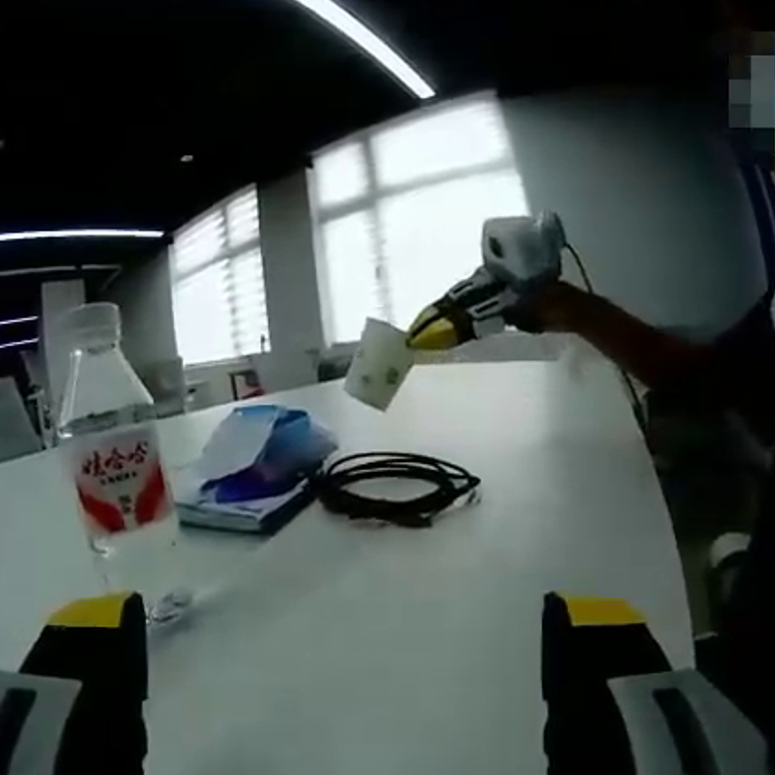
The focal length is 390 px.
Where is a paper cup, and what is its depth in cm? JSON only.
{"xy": [383, 361], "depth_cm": 39.5}
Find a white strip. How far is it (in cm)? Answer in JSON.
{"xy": [54, 233], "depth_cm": 286.0}
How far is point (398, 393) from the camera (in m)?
1.029
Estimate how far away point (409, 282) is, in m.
2.756
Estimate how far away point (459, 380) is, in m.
1.215
